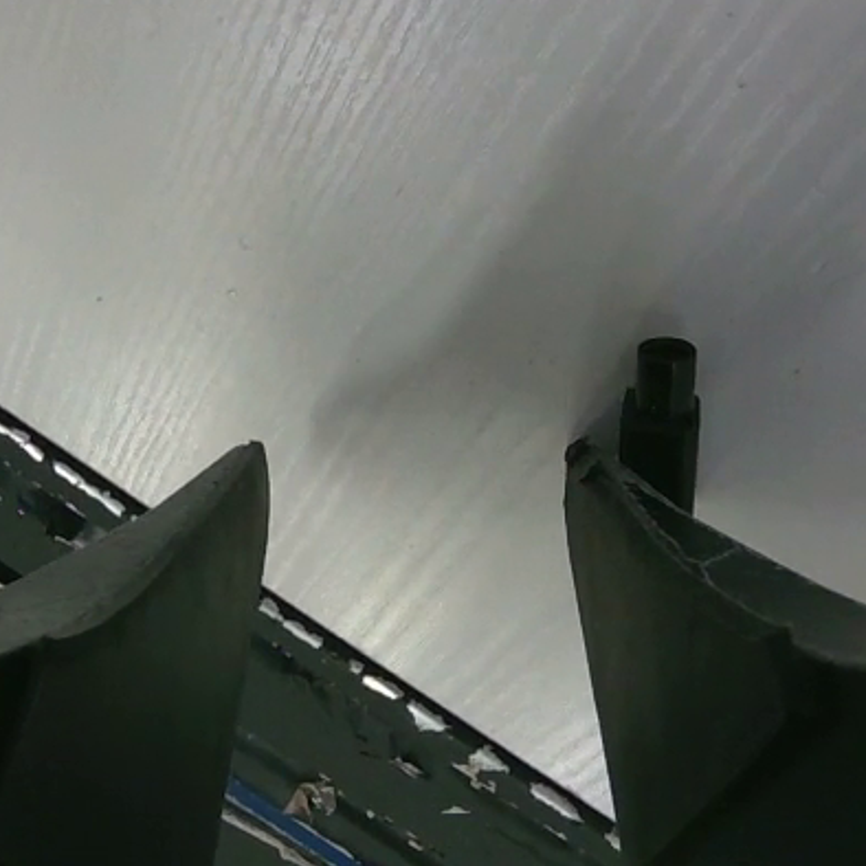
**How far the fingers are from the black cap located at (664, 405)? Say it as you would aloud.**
Four centimetres

